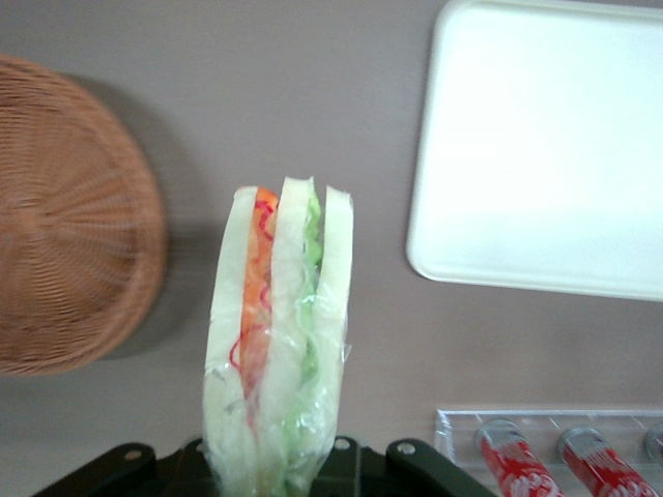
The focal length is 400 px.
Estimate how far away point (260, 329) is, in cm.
11.6
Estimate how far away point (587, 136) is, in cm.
38.8
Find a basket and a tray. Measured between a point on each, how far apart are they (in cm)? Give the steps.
Basket: at (61, 269), depth ≈ 40.7 cm
Tray: at (550, 155), depth ≈ 39.2 cm
Difference in the image plane ≈ 50.3 cm
Depth difference = 40.7 - 39.2 = 1.5 cm
Distance = √(difference in the image plane² + depth difference²) = √(50.3² + 1.5²) = 50.3 cm
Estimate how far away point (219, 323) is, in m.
0.119
